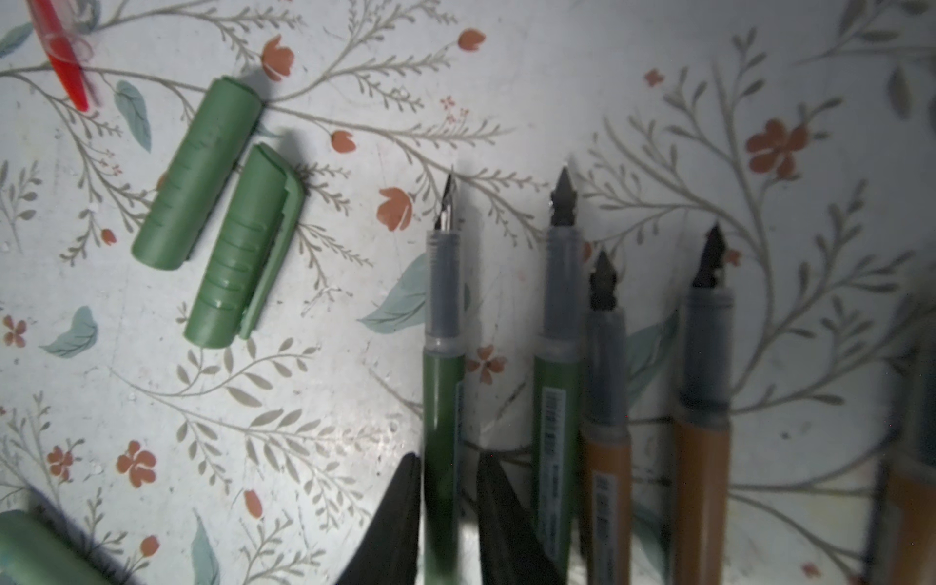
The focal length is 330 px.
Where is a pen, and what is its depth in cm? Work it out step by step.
Position in the image: (443, 354)
Edges: (423, 380), (462, 380)
Apparent span = 462 - 423 = 39 px
Actual span ~ 1.1 cm
Depth = focal length * actual span / apparent span = 330 * 1.1 / 39 = 9.3 cm
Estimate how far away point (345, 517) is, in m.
0.106
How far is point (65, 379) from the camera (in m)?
0.121
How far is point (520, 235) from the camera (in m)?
0.090
